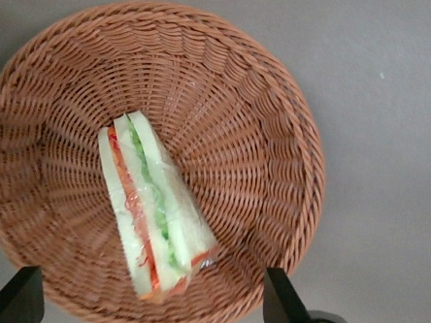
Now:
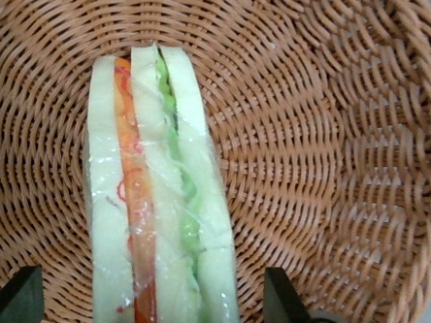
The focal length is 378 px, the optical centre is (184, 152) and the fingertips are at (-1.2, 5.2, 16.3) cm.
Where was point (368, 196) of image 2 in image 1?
[279, 193]
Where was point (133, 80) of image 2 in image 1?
[118, 142]
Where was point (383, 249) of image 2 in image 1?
[286, 223]
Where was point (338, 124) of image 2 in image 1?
[264, 147]
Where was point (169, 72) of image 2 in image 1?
[136, 129]
